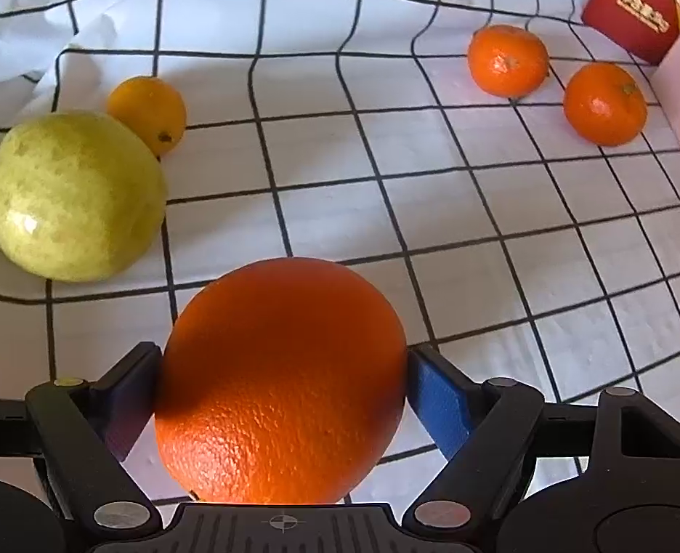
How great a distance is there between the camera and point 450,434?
0.11 m

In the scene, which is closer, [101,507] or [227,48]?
[101,507]

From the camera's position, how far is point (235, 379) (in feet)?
0.38

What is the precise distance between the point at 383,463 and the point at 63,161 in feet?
0.48

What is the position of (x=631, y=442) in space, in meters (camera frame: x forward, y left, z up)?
(0.085, -0.053, -0.031)

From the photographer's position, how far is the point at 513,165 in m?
0.26

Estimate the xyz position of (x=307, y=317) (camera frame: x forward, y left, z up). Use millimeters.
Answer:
(122, 7, -9)

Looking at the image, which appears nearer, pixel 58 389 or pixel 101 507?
pixel 101 507

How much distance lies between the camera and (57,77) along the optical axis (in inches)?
7.97

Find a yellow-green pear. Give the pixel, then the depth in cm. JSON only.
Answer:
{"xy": [73, 198], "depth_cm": 15.0}

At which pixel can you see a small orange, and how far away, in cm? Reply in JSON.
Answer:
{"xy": [147, 112], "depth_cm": 20.1}

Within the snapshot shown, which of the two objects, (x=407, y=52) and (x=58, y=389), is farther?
(x=407, y=52)

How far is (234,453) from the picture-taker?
0.370 ft

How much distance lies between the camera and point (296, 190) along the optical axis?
228 mm

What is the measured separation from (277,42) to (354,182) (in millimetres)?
77

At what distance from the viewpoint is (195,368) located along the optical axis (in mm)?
119

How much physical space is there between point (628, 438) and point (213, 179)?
18.7 cm

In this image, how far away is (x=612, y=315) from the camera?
0.768 ft

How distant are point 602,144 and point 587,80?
3.9 cm
